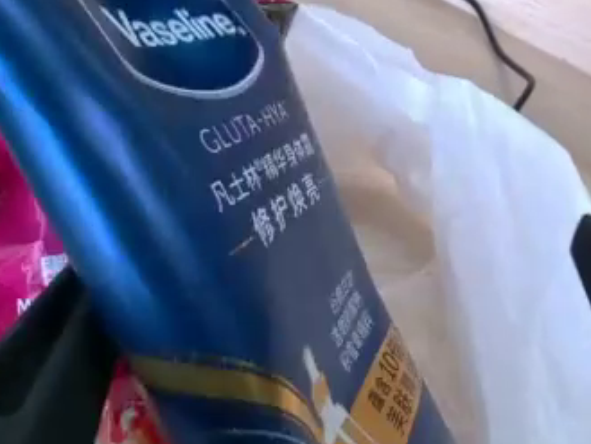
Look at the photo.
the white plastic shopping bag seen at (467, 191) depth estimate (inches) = 8.2
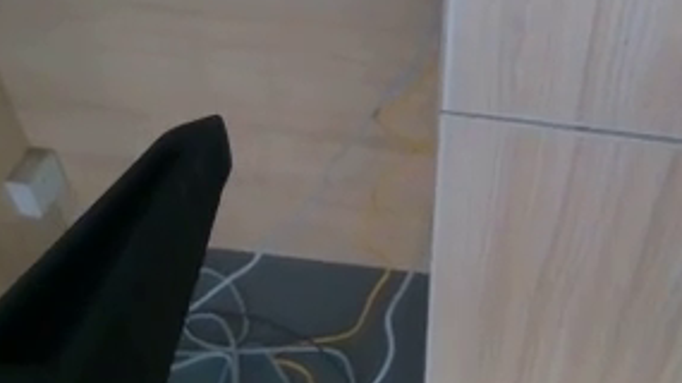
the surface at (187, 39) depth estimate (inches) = 44.5
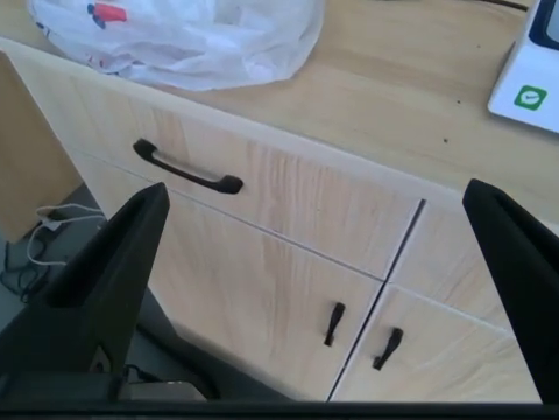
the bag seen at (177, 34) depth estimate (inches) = 9.9
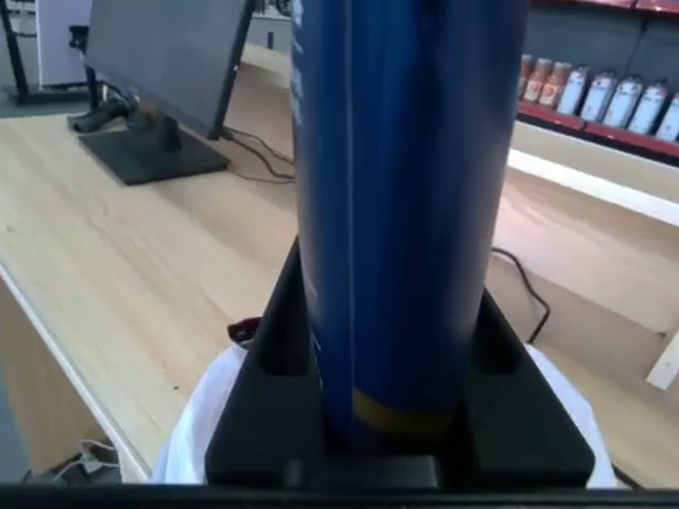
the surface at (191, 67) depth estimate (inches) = 23.6
